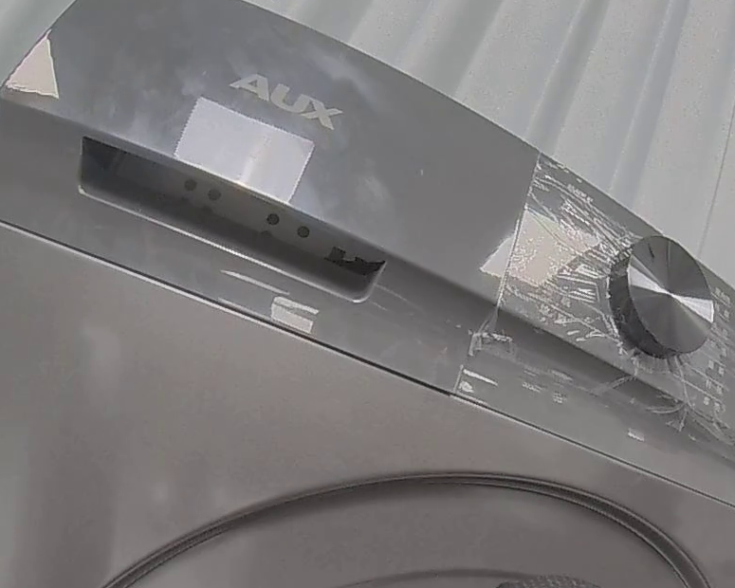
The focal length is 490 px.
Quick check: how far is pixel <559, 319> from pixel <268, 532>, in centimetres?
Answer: 15.2
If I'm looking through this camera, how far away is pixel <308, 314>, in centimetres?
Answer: 19.2
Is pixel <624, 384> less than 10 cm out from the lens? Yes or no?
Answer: no
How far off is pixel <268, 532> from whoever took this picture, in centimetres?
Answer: 18.8
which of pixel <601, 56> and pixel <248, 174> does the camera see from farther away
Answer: pixel <601, 56>
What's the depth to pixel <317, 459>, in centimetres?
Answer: 18.6
